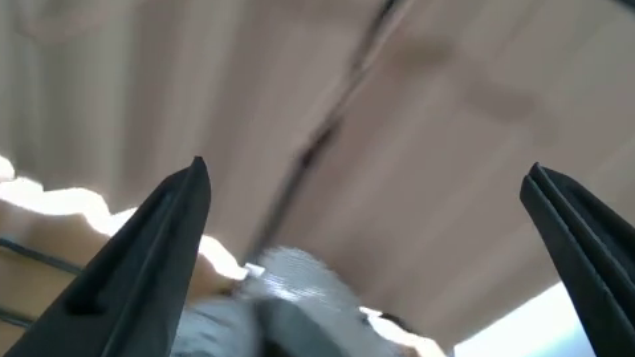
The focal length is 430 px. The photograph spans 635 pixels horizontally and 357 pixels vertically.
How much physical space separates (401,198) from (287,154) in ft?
1.03

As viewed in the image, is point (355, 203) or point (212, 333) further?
point (355, 203)

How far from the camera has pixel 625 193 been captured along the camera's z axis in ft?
3.07

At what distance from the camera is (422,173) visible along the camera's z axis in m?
1.04

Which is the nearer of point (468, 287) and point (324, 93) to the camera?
point (324, 93)

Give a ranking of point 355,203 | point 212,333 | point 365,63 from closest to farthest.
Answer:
point 212,333 < point 365,63 < point 355,203

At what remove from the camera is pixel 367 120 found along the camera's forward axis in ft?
3.07

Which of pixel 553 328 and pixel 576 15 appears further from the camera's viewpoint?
pixel 553 328

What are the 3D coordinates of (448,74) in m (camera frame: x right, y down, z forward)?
(0.257, -0.202, 0.845)

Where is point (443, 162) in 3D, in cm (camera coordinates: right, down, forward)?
(29.8, -3.8, 101.6)

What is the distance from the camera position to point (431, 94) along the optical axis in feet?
2.89

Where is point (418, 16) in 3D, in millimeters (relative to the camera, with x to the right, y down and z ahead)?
(178, -284, 765)

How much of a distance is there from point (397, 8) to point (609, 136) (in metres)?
0.56

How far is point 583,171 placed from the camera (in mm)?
977

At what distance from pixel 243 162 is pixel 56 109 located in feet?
1.35

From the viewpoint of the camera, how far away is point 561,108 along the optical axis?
886mm

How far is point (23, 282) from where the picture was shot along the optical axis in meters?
1.00

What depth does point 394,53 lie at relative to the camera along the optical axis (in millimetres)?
821

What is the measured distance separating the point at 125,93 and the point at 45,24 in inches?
6.85

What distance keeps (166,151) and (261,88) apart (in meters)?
0.31

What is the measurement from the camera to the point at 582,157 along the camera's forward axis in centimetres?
96.4

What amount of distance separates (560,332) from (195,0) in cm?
106.8

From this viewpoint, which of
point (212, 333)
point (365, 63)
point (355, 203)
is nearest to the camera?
point (212, 333)
